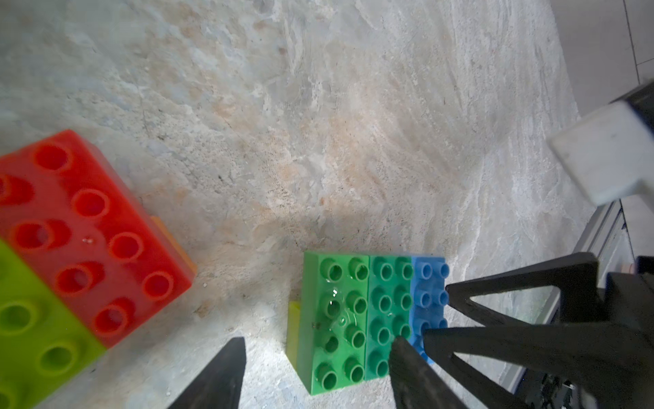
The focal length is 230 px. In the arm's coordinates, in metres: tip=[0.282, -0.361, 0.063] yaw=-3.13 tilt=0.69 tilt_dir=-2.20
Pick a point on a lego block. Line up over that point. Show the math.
Lego block: at (76, 225)
Going straight down, the gripper lands at: (286, 311)
Gap right in the picture ~ -0.079 m
Gap up in the picture ~ 0.046 m
Picture right, in the arm's axes = (cos(yaw), sin(yaw)) = (cos(-3.13), sin(-3.13)) = (-1.000, -0.012)
Picture up, in the arm's axes = (-sin(yaw), cos(yaw)) = (0.012, -1.000)
Move = gap right * picture right + gap up * picture up = -0.079 * (-1.000, -0.012) + 0.046 * (0.012, -1.000) = (0.080, -0.045) m
Goal = tip + move = (0.282, -0.361) + (0.080, -0.045) = (0.362, -0.406) m
Distance to move = sqrt(0.080**2 + (-0.045)**2) = 0.092 m
Lined up before the move (within 0.02 m)? 0.092 >= 0.02, so no
